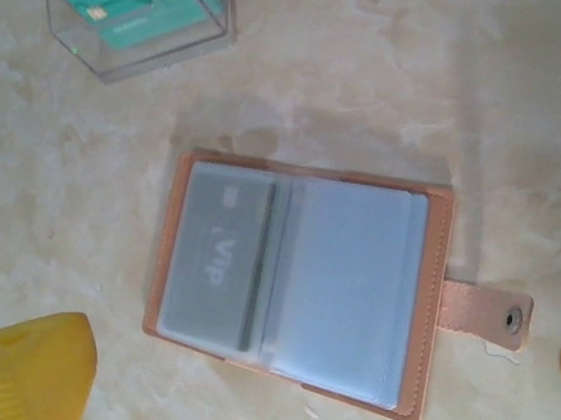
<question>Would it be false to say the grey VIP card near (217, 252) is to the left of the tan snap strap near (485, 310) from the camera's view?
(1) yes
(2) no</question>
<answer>2</answer>
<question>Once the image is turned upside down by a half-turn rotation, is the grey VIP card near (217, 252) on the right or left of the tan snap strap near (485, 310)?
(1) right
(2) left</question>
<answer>1</answer>
